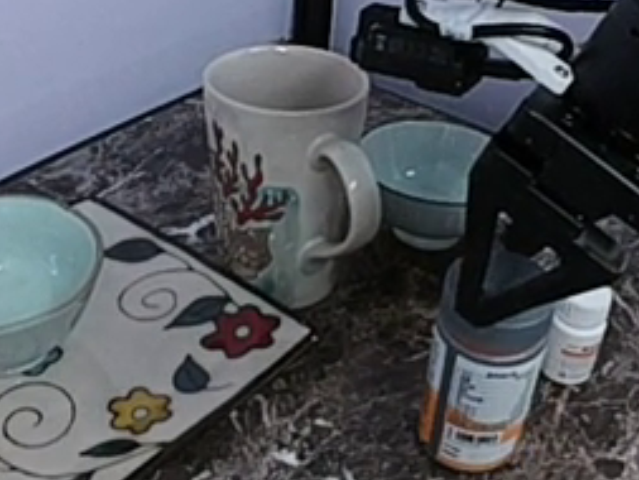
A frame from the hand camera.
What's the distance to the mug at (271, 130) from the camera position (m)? 0.442 metres
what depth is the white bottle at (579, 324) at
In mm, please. 468 millimetres
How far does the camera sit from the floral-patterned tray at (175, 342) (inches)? 18.6 inches
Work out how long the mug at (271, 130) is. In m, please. 0.153 metres
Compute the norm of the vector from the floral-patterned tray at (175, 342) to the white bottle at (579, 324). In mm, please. 225 millimetres
